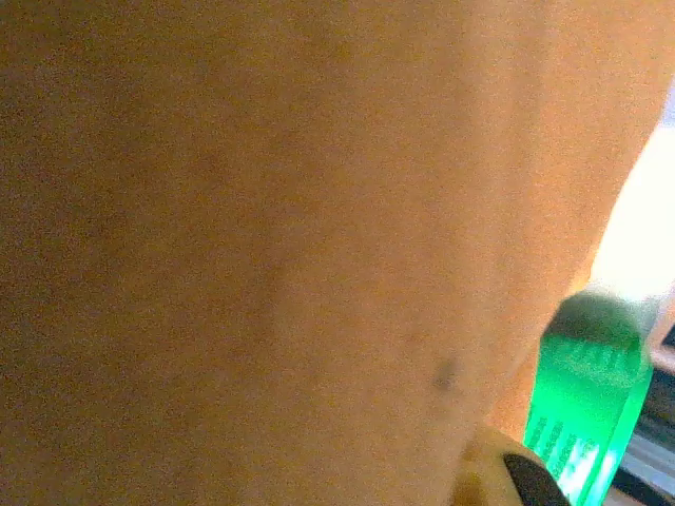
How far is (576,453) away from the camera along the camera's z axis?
1.065ft

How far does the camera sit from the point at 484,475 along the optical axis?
0.191ft

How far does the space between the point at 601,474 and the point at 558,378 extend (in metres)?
0.075

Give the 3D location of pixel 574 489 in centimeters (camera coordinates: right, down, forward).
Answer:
(18.4, 18.1, 31.9)

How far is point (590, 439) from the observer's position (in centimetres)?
32.0

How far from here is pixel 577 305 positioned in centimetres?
49.4

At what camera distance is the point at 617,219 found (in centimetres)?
37.5

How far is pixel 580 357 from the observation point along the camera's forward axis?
0.379 meters

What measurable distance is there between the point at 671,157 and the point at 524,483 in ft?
1.161

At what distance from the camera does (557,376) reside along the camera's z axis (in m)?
0.357

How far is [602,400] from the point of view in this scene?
32.7 cm

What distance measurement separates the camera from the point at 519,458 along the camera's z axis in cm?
6.2

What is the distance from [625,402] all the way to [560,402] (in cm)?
4.6

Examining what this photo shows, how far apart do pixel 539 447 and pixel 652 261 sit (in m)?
0.205

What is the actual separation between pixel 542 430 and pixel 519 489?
347 millimetres

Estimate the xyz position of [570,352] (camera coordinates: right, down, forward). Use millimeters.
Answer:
(220, 91, 388)

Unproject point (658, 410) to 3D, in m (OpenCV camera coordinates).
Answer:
(0.441, 0.212, 0.564)
